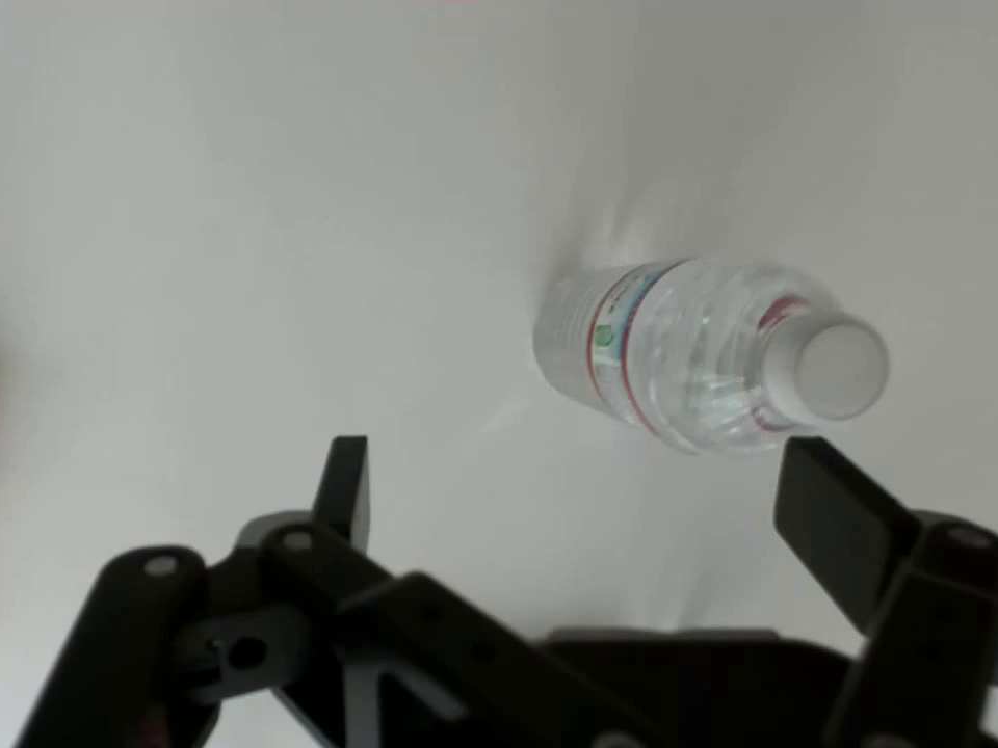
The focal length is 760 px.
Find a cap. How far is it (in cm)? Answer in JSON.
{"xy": [823, 359], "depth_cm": 17.5}
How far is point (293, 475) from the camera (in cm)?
37.0
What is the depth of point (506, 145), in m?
0.361
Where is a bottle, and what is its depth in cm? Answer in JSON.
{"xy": [712, 349], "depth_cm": 20.6}
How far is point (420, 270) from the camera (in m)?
0.364
